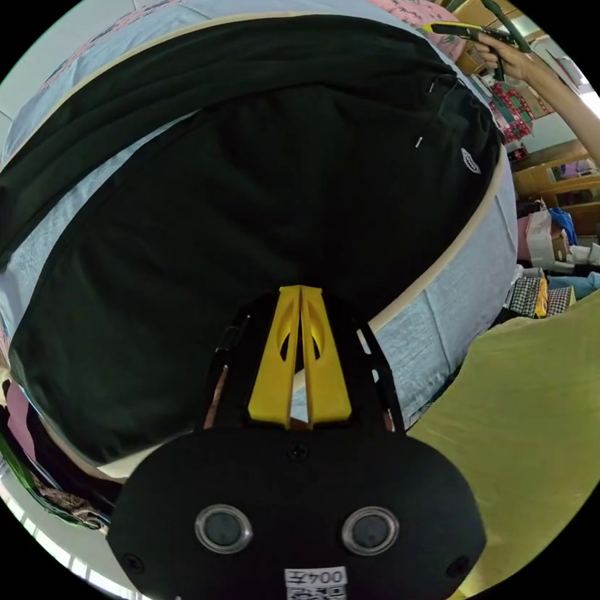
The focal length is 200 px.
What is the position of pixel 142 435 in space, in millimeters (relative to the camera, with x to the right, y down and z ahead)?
(-236, 206, 206)

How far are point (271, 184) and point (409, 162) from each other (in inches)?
8.39

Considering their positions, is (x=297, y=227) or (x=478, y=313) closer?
(x=297, y=227)

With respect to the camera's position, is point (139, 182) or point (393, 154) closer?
point (139, 182)

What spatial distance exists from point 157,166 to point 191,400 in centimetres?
29.3

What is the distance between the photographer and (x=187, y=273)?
20.2 cm

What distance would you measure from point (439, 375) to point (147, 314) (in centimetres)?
43.3

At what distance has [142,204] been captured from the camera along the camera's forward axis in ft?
0.591

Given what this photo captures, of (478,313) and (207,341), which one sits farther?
(478,313)

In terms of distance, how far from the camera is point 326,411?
6.3 centimetres

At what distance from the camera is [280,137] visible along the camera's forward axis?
0.200m

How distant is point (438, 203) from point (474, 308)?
194 mm

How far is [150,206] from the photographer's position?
18.3 centimetres

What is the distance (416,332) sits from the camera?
0.858 ft

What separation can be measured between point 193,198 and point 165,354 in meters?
0.185

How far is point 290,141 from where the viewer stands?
0.202 m

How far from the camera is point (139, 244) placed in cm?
18.6

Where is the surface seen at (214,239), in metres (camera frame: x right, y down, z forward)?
(-0.093, -0.066, 0.203)

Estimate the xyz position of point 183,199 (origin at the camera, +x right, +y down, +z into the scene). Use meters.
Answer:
(-0.132, -0.113, 0.190)

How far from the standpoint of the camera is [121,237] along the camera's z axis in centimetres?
17.9

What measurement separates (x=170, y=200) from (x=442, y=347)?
0.431 m
